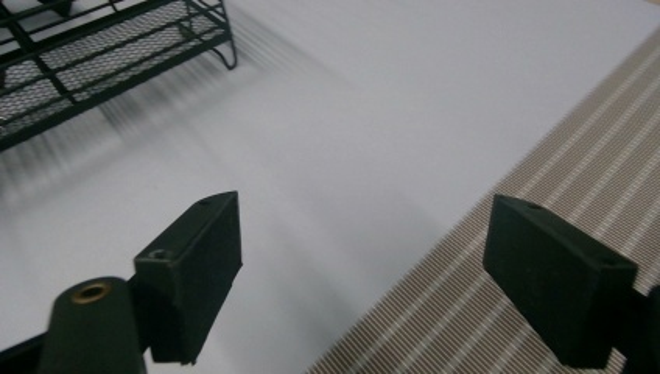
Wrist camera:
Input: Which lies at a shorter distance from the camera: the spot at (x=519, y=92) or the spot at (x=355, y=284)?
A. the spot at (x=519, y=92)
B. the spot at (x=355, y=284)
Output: B. the spot at (x=355, y=284)
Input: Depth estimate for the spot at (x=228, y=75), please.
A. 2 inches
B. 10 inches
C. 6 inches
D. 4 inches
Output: B. 10 inches
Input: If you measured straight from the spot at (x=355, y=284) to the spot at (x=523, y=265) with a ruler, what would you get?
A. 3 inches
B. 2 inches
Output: A. 3 inches
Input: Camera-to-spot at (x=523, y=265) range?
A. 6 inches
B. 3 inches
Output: B. 3 inches
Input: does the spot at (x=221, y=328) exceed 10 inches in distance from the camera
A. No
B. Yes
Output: A. No
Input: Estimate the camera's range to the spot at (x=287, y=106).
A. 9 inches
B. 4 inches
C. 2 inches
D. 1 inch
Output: A. 9 inches
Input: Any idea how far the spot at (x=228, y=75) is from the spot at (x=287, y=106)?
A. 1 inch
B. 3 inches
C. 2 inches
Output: C. 2 inches
